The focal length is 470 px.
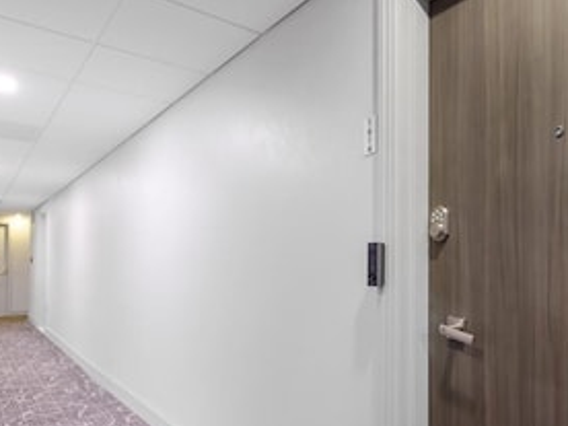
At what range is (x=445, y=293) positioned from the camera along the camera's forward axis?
1.45 m

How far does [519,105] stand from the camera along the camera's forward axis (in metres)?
1.28

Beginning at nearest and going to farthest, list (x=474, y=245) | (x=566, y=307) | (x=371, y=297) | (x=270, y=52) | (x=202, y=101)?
1. (x=566, y=307)
2. (x=474, y=245)
3. (x=371, y=297)
4. (x=270, y=52)
5. (x=202, y=101)

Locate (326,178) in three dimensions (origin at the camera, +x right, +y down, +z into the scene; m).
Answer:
(0.20, -0.13, 1.94)

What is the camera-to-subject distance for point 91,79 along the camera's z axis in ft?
11.0

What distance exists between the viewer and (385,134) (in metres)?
1.57

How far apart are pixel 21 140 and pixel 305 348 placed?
13.4ft

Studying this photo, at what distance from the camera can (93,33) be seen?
2.73m

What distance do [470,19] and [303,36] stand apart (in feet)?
2.96

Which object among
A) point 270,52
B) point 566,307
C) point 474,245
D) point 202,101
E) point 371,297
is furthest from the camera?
point 202,101

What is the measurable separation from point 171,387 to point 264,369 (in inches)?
53.3

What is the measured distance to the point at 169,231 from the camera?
3563 mm

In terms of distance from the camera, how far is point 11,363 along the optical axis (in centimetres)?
639

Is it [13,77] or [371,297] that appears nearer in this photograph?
[371,297]

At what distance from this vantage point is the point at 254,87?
2.59 metres

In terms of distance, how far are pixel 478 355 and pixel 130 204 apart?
3.74 metres

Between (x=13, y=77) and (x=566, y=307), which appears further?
(x=13, y=77)

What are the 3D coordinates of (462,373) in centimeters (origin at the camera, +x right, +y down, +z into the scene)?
(58, 52, 137)

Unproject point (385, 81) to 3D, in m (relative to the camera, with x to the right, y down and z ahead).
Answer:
(0.37, -0.44, 1.60)

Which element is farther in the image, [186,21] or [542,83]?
[186,21]

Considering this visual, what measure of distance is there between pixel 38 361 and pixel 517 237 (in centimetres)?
663

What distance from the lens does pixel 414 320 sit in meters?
1.47

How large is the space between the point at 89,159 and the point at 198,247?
3.12m
